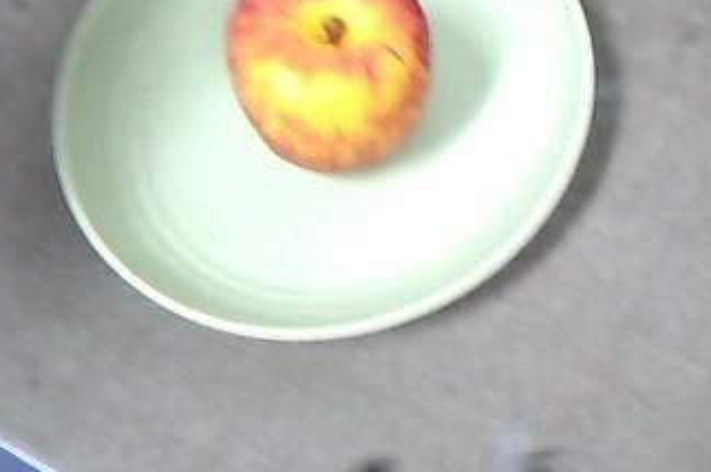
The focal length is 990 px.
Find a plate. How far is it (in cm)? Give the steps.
Pixel: (219, 230)
Edges: (54, 97), (592, 97)
Size in pixels = 592 − 54 = 538 px
True size ≈ 19.9 cm
Distance from the camera = focal length × true size / size in pixels = 990 × 19.9 / 538 = 36.6 cm
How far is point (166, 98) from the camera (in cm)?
39.1
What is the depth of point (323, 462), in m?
0.344
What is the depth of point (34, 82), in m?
0.409
